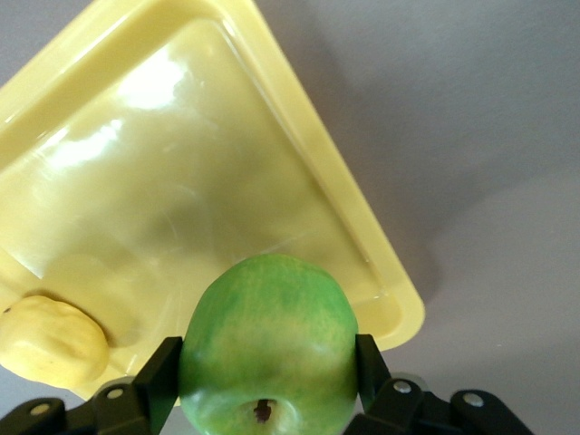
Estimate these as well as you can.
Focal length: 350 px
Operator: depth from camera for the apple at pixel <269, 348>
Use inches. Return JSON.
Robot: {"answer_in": 4.7}
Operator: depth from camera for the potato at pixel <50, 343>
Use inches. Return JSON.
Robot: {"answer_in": 10.5}
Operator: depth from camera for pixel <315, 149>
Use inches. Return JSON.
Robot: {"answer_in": 6.9}
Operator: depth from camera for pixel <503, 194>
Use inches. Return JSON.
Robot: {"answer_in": 8.3}
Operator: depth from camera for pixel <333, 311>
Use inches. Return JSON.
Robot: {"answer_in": 5.4}
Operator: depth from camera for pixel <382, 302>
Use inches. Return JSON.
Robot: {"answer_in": 9.9}
